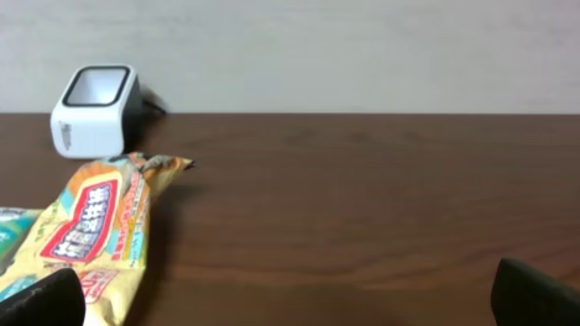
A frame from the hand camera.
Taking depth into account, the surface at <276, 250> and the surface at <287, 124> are two hundred sixty-three millimetres apart.
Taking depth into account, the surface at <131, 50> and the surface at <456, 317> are five hundred twenty-six millimetres apart.
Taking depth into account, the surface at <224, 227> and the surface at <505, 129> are four hundred twenty-seven millimetres apart.
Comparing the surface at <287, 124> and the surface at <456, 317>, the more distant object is the surface at <287, 124>.
